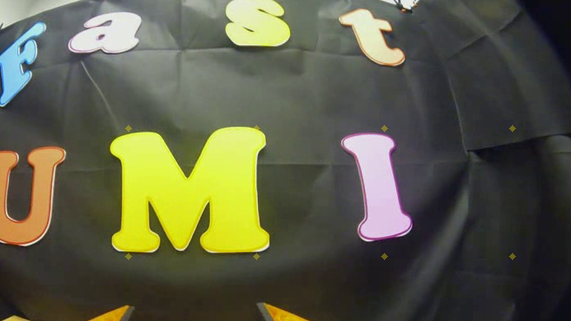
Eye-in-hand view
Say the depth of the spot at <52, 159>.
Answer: Approximately 493mm.
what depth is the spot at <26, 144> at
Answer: 476mm or so.
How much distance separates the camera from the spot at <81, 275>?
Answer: Close to 465mm.
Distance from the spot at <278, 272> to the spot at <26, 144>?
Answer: Close to 811mm.
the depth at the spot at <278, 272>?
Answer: Depth: 609mm.
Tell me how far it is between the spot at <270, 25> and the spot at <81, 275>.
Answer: Estimated: 1045mm.
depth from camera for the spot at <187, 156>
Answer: Depth: 619mm.
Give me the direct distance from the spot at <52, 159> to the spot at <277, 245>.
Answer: About 645mm.
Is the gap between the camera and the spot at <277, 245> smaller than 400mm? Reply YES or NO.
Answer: NO
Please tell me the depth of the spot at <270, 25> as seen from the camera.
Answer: About 812mm.
